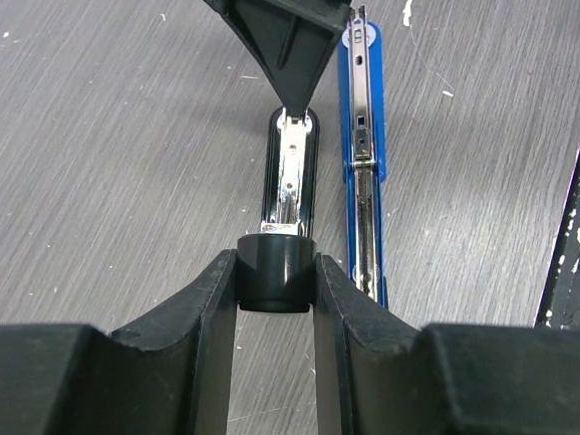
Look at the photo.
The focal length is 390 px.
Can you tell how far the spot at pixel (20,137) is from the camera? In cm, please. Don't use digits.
Thirty-nine centimetres.
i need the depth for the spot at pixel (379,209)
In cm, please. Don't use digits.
Twenty-seven centimetres.
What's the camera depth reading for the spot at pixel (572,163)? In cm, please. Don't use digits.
Twenty-eight centimetres.
